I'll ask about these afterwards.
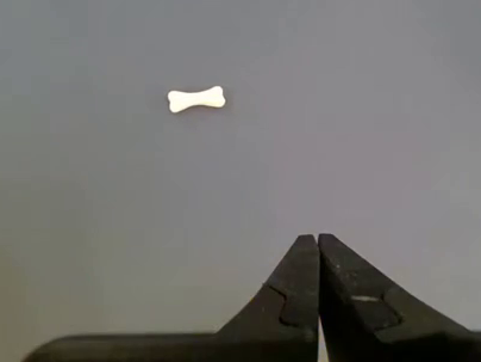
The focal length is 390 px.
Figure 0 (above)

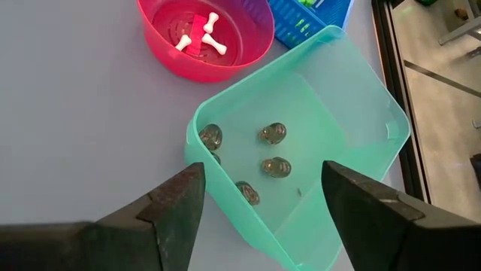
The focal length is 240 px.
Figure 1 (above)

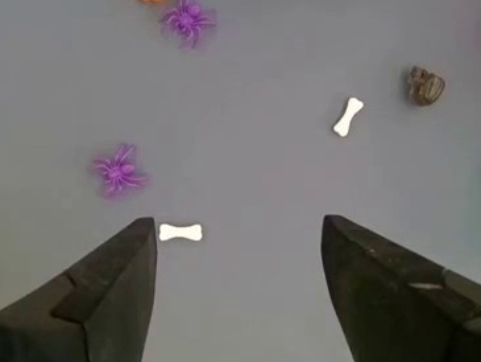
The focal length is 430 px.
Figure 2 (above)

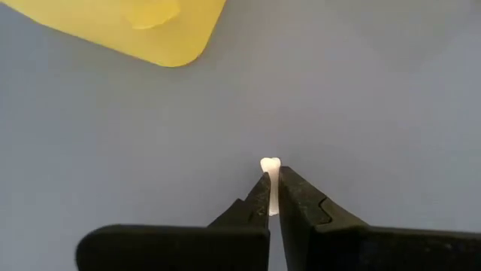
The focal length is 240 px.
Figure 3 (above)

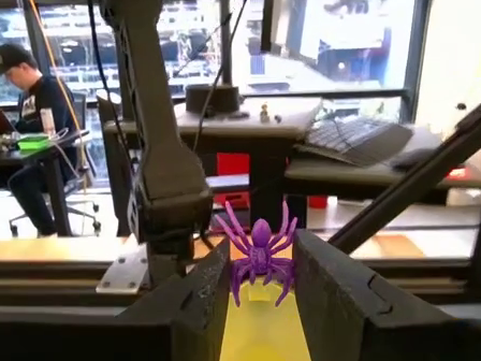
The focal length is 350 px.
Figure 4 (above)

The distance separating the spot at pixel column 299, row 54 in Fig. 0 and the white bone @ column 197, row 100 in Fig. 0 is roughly 5 centimeters.
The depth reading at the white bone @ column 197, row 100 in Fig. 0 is 18 centimeters.
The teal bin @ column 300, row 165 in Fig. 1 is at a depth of 24 centimeters.
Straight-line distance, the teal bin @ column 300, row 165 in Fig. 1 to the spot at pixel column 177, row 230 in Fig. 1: 19 centimeters.
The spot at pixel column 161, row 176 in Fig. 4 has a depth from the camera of 35 centimeters.
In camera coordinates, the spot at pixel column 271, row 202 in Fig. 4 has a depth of 75 centimeters.
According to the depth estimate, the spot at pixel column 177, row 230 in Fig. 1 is 7 centimeters from the camera.
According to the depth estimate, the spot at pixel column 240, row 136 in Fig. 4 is 71 centimeters from the camera.
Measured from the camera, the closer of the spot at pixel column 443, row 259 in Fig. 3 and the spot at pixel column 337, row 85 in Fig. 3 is the spot at pixel column 443, row 259 in Fig. 3.
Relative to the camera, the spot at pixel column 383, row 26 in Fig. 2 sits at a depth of 28 centimeters.
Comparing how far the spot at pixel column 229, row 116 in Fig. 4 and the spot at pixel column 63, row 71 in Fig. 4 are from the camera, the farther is the spot at pixel column 63, row 71 in Fig. 4.
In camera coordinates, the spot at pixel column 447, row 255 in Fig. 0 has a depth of 21 centimeters.
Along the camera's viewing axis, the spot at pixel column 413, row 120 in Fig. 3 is 12 centimeters out.
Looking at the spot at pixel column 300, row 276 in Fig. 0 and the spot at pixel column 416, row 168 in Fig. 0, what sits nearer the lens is the spot at pixel column 300, row 276 in Fig. 0.
